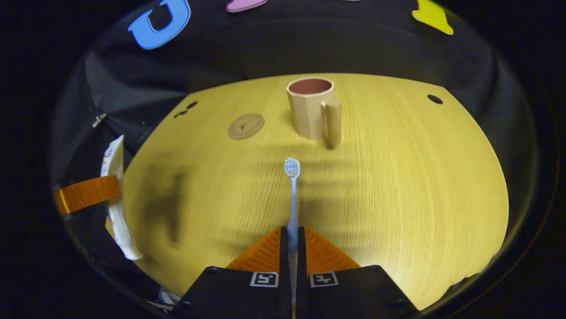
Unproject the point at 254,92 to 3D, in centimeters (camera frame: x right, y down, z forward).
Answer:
(-9.3, -24.2, 47.5)

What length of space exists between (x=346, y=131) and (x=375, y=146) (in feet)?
0.201

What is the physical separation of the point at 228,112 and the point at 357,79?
397mm

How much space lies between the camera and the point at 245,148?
12.10 inches

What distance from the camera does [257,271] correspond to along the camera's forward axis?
0.073 m

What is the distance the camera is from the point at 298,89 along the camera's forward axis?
0.876 ft

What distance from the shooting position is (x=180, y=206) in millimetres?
251

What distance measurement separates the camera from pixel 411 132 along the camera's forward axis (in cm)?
23.6

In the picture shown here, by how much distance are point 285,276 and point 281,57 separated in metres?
0.566

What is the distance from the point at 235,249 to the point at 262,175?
13.5 centimetres

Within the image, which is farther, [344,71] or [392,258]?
[344,71]

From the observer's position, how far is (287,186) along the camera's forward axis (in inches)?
9.16

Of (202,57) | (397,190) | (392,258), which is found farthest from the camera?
(202,57)

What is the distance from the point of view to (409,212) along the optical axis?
0.516 feet

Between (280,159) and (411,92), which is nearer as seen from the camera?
(280,159)

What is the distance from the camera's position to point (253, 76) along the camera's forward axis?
529 mm

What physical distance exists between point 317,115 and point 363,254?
22.8 cm

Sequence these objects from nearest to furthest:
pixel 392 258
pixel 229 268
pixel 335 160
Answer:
pixel 229 268 → pixel 392 258 → pixel 335 160

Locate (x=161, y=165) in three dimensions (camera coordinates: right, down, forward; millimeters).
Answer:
(-324, 17, 350)

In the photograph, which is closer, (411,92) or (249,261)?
(249,261)

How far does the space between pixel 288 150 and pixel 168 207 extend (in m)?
0.274

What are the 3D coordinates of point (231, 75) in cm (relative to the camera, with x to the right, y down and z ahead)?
(-20.1, -36.3, 52.7)

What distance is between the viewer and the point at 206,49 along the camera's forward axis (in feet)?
1.259
